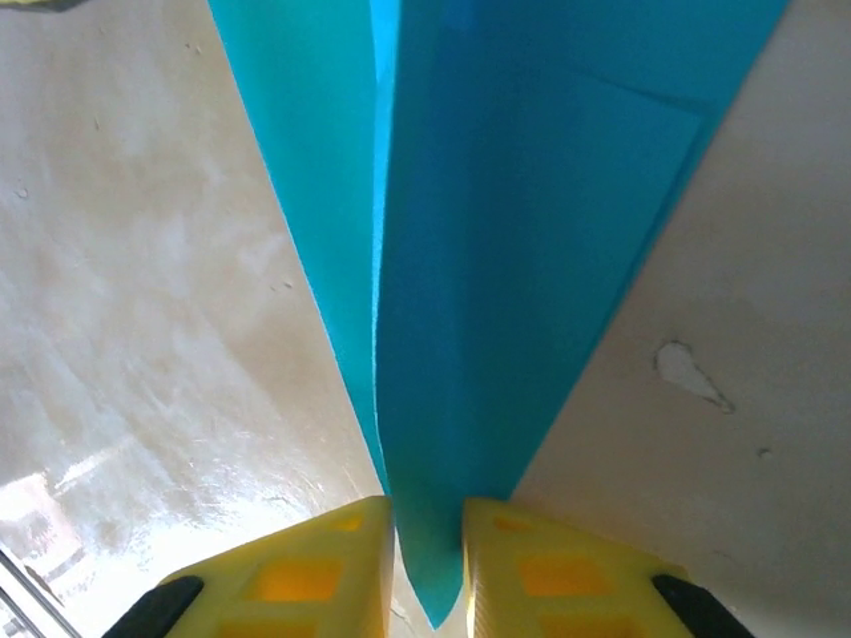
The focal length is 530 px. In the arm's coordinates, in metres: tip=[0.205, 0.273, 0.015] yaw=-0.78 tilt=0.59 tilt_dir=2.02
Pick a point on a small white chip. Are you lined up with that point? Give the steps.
Small white chip: pixel (685, 372)
Going straight down, the gripper lands at: (439, 511)
Offset right in the image: about 0.037 m
Offset up in the image: about 0.034 m
Image right, in the arm's axes = (cos(yaw), sin(yaw)) = (cos(-0.78), sin(-0.78)) = (0.711, -0.703)
Image up, in the arm's axes = (-sin(yaw), cos(yaw)) = (0.703, 0.711)
Move = offset right * image right + offset up * image up = 0.037 * (0.711, -0.703) + 0.034 * (0.703, 0.711) = (0.050, -0.002) m
New position = tip + move = (0.205, 0.273) + (0.050, -0.002) = (0.255, 0.271) m
Distance to move = sqrt(0.050^2 + (-0.002)^2) = 0.050 m
Lined up (within 0.02 m)? 0.050 >= 0.02, so no
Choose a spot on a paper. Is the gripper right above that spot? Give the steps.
Paper: pixel (532, 200)
Going straight down, the gripper lands at: (439, 511)
Offset right in the image: about 0.014 m
Offset up in the image: about 0.056 m
Image right, in the arm's axes = (cos(yaw), sin(yaw)) = (cos(-0.78), sin(-0.78)) = (0.711, -0.703)
Image up, in the arm's axes = (-sin(yaw), cos(yaw)) = (0.703, 0.711)
Move = offset right * image right + offset up * image up = 0.014 * (0.711, -0.703) + 0.056 * (0.703, 0.711) = (0.049, 0.030) m
New position = tip + move = (0.205, 0.273) + (0.049, 0.030) = (0.254, 0.303) m
Distance to move = sqrt(0.049^2 + 0.030^2) = 0.057 m
Lined up (within 0.02 m)? 0.057 >= 0.02, so no
